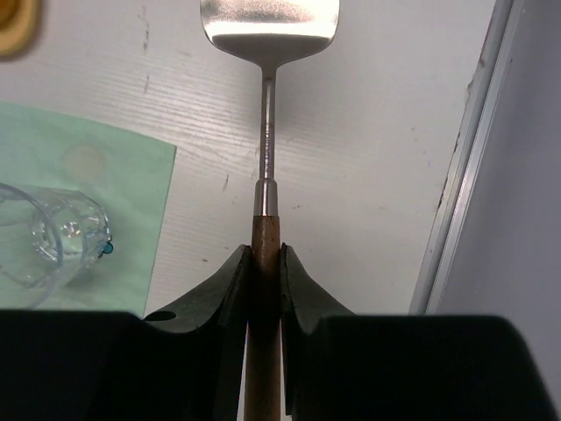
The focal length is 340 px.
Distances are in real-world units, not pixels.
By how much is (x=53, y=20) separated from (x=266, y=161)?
256 mm

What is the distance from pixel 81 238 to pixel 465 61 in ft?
1.128

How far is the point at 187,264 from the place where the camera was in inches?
11.76

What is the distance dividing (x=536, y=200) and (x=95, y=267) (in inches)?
14.72

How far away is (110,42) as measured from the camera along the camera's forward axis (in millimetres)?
276

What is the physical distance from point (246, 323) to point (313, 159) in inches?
7.91

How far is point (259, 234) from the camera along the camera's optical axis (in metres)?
0.133

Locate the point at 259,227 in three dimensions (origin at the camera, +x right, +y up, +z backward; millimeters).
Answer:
(-8, -5, -134)

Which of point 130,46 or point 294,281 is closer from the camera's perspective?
point 294,281

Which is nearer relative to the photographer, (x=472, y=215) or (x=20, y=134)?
(x=20, y=134)

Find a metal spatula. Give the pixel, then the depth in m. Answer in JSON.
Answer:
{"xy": [267, 26], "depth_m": 0.147}

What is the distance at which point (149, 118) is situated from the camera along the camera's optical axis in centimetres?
28.4

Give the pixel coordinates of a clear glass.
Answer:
[48, 241]

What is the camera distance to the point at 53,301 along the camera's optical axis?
0.968 ft

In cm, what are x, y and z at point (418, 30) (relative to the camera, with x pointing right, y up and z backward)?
(11.8, 15.9, -29.1)

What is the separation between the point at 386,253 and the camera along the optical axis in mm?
309

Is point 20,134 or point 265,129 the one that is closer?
point 265,129

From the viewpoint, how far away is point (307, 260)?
0.304 m

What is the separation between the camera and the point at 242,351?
10.4 cm
